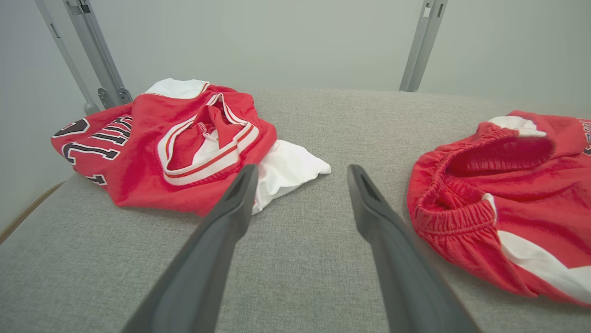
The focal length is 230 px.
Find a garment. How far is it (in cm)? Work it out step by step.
Position in the image: (163, 148)
Edges: (57, 131), (323, 161)
Apparent size = sqrt((323 - 57)^2 + (161 - 131)^2) = 268 px
Real size: about 28.6 cm
Depth = focal length * real size / apparent size = 230 * 28.6 / 268 = 24.5 cm
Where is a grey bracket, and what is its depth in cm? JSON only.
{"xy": [103, 94], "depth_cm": 65.8}
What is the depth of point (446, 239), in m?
0.148
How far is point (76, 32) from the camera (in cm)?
56.1
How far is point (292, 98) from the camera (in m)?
0.375
